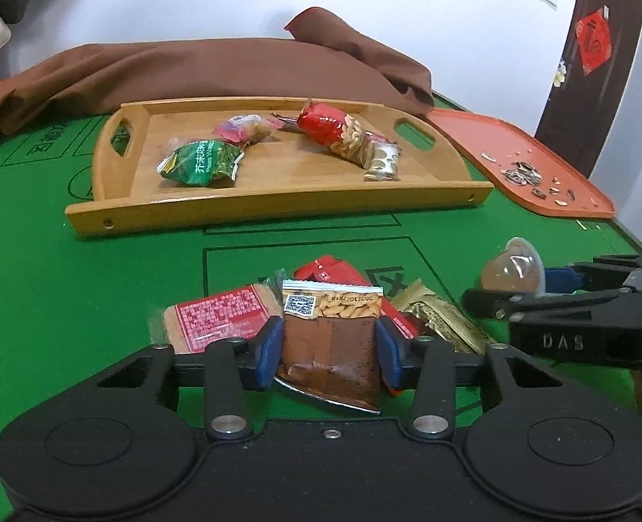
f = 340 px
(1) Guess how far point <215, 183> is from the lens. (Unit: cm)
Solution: About 26.6 cm.
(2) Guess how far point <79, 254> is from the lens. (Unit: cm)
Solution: About 19.6 cm.
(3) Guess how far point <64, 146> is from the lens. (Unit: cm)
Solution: About 31.0 cm.
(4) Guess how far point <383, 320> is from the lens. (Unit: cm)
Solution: About 14.0 cm.
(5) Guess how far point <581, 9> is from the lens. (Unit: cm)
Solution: About 96.6 cm.
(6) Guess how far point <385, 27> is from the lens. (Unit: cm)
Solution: About 87.7 cm.
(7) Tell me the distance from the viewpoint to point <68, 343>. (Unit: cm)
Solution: About 14.7 cm.
